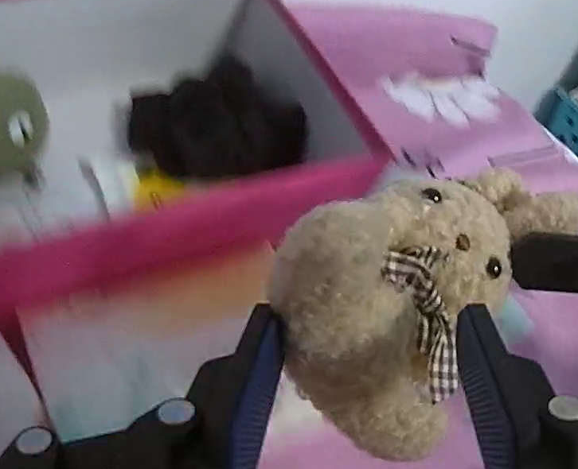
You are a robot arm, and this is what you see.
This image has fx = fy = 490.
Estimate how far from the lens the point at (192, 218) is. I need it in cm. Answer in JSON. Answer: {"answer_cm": 18.8}
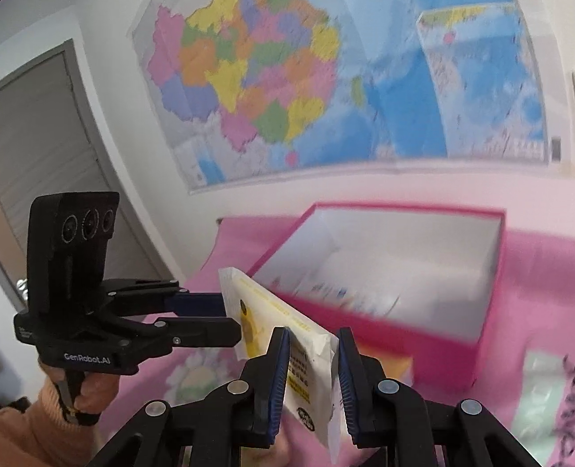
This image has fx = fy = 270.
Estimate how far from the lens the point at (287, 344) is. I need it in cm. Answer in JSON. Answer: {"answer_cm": 10.5}
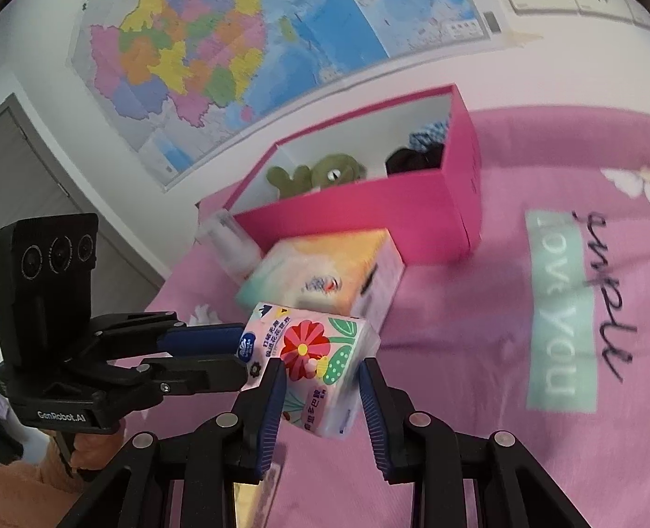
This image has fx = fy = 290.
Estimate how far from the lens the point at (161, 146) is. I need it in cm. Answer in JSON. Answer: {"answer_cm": 62.6}
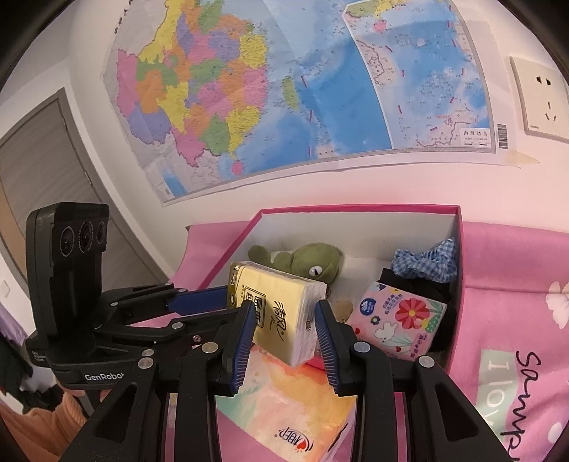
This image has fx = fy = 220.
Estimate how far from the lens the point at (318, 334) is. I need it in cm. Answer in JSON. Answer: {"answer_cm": 10.3}
